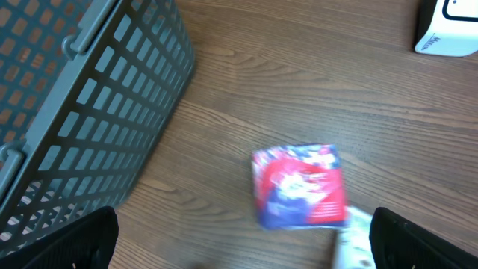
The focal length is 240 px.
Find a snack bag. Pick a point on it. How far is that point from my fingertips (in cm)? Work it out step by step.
Where the fingertips would meet: at (237, 221), depth ~ 9.5 cm
Snack bag: at (301, 202), depth ~ 35.2 cm
Forward = object depth - fingertip depth = 35.2 - 9.5 = 25.7 cm
Right of the fingertips ~ 9.0 cm
Down from the fingertips ~ 6.4 cm
Distance = sqrt(forward**2 + right**2 + down**2) = sqrt(25.7**2 + 9.0**2 + 6.4**2) = 28.0 cm
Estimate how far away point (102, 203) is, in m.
0.357
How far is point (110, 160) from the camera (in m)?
0.324
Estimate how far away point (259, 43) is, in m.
0.468
